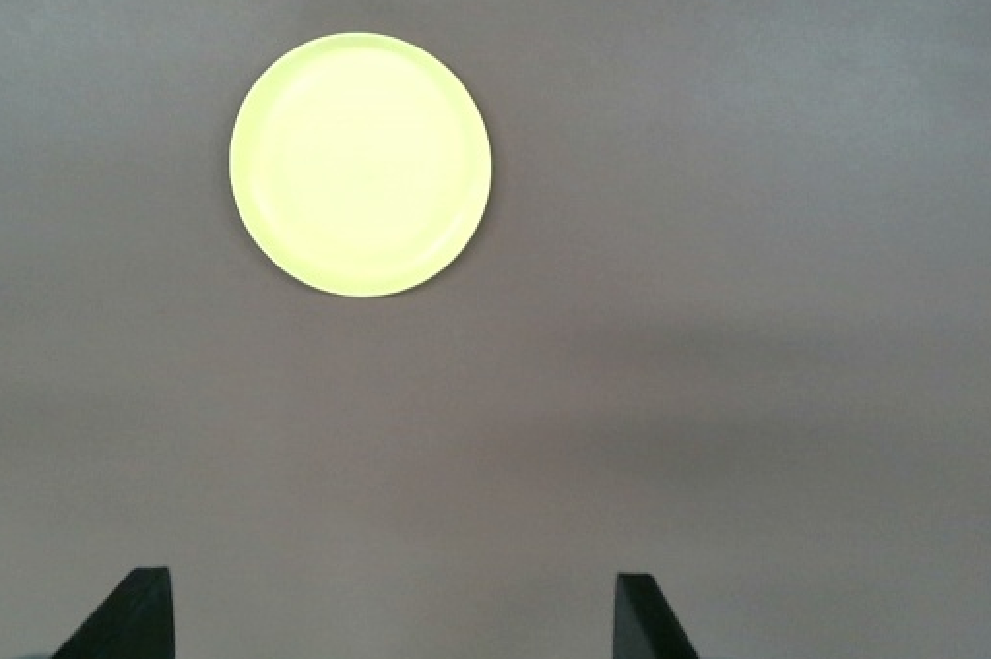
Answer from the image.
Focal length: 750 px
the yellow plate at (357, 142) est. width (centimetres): 18.4
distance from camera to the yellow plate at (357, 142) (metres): 0.542
